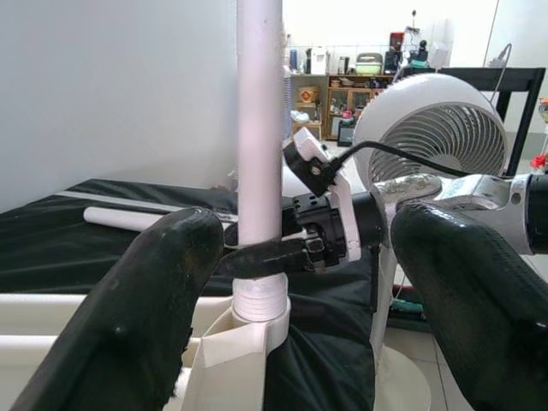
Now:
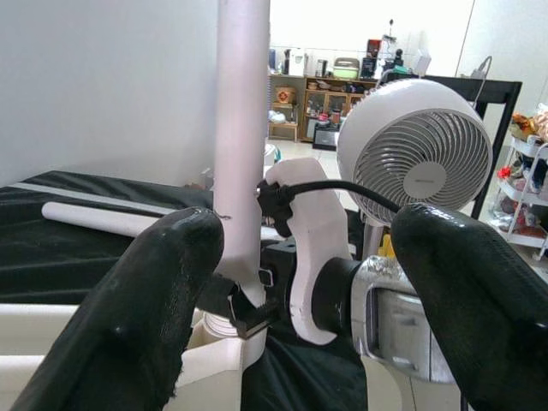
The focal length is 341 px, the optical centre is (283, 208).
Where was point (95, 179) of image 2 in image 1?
[129, 185]
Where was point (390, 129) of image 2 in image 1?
[403, 124]
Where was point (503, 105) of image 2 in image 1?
[526, 93]
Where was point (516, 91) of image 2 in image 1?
[540, 77]
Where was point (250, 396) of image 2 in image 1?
[271, 375]
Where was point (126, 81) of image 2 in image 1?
[153, 92]
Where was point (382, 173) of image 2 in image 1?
[397, 167]
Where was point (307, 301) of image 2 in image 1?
moved
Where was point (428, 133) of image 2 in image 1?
[441, 126]
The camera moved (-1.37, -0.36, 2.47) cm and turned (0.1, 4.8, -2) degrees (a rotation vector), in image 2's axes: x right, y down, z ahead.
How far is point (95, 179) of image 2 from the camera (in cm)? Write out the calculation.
In image 1: (129, 185)
Lens distortion: small
Without the rotation = (129, 185) rotated by (-0.1, -4.8, 2) degrees = (94, 179)
Disparity in x = 94 - 95 = -1 px, too small to triangulate
Depth by eye ≈ 61.8 cm
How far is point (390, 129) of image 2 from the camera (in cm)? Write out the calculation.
In image 1: (403, 124)
Lens distortion: small
Without the rotation = (403, 124) rotated by (-0.1, -4.8, 2) degrees = (374, 130)
Disparity in x = 374 - 390 = -16 px
Pixels from centre = 374 - 283 = 91 px
Depth = (focal length × move right - pixels from centre × move ahead) / disparity = (341 × (-1.37) - 91 × 2.47) / (-16) = (-467.17 - 224.77) / (-16) = -691.94 / (-16) = 43.2 cm
